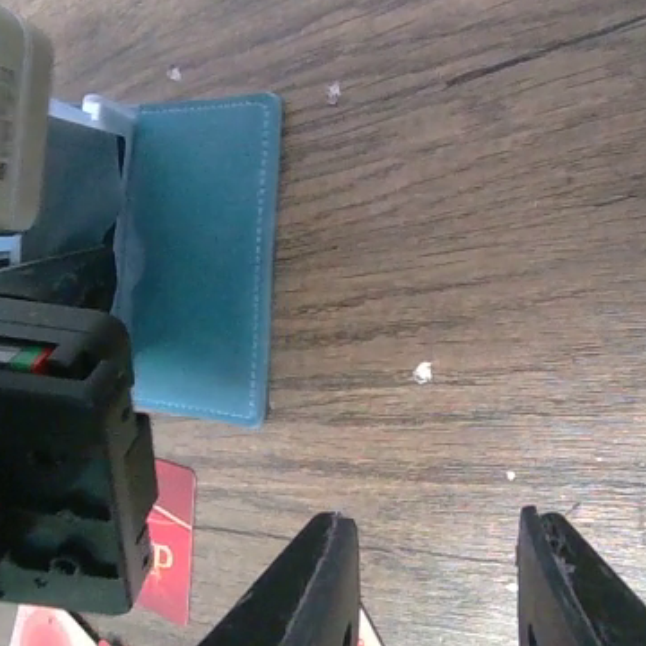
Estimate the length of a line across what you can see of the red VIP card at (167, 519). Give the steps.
Actual size: about 5.4 cm
Endpoints: (163, 617), (170, 463)
Size in pixels = sqrt((170 - 163)^2 + (617 - 463)^2) = 154 px
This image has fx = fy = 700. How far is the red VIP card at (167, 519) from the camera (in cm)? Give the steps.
Distance from the camera = focal length * actual size / size in pixels = 700 * 5.4 / 154 = 24.5 cm
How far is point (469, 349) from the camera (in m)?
0.179
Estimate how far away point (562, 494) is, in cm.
16.5
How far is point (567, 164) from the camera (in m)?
0.165
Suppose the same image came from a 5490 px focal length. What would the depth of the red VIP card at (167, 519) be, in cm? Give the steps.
Distance from the camera = focal length * actual size / size in pixels = 5490 * 5.4 / 154 = 192.5 cm
